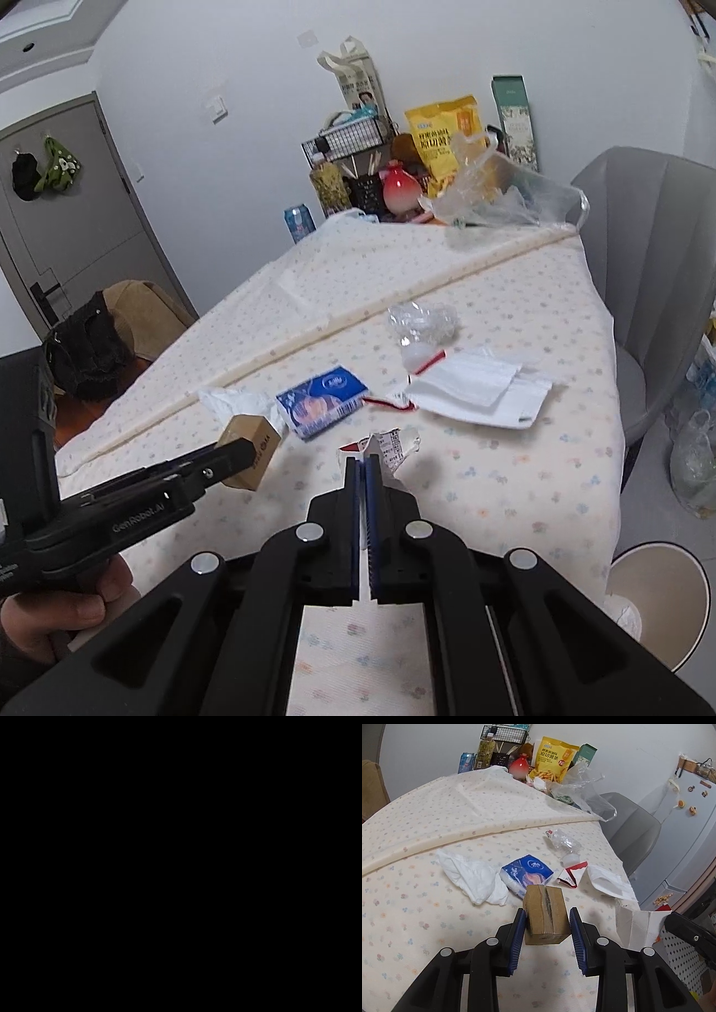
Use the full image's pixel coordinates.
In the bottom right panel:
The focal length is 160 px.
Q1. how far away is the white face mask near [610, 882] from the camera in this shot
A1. About 23.1 centimetres from the camera.

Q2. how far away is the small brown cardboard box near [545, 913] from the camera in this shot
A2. About 11.6 centimetres from the camera.

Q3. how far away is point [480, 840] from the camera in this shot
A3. About 27.1 centimetres from the camera.

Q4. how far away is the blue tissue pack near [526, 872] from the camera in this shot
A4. About 21.9 centimetres from the camera.

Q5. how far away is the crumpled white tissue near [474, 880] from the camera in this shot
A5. About 16.5 centimetres from the camera.

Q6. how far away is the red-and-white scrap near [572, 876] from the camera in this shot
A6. About 27.2 centimetres from the camera.

